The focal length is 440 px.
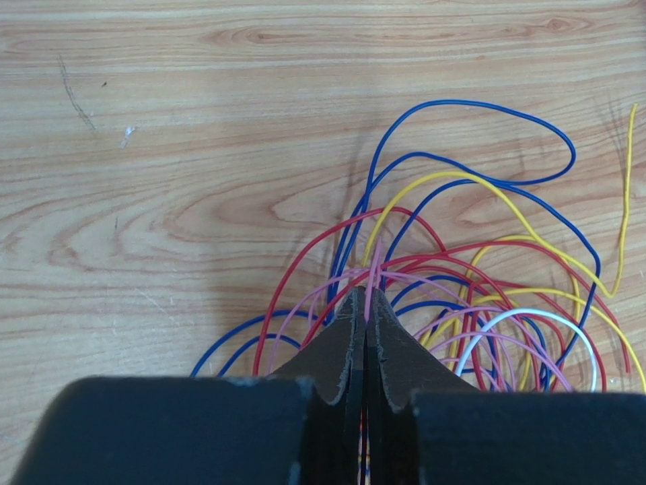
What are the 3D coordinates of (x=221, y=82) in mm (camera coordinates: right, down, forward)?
(-39, -61, 173)

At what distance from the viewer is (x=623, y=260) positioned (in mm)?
215

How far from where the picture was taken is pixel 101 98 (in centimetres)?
16.4

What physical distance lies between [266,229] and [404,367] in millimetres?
106

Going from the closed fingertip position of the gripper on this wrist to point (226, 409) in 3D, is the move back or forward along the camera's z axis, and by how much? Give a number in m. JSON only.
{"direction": "back", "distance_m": 0.116}

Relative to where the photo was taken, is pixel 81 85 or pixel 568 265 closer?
pixel 81 85

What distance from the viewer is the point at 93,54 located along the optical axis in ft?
0.536

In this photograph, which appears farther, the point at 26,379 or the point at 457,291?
the point at 457,291

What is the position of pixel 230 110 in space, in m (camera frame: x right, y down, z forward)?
(-0.035, -0.051, 0.173)

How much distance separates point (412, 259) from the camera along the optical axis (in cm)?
18.2

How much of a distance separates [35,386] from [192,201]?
3.24 inches

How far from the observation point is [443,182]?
193mm

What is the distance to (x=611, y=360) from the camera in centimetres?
21.3

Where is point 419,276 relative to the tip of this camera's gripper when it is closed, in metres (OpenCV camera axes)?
(0.027, -0.006, 0.038)

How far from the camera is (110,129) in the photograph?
0.164 m

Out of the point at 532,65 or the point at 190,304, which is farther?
the point at 532,65

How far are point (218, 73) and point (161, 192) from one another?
51 mm

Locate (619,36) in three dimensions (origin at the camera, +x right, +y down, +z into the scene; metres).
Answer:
(0.156, -0.109, 0.215)

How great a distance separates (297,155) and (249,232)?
1.43 inches

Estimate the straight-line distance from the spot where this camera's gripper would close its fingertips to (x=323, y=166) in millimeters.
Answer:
63

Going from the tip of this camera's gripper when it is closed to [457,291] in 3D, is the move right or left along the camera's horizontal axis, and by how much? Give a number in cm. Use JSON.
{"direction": "right", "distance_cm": 4.6}

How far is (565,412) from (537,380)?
195mm

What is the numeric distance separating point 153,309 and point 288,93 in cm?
9.8

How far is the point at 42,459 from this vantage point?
0.031 meters

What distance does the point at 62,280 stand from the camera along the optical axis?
0.529ft
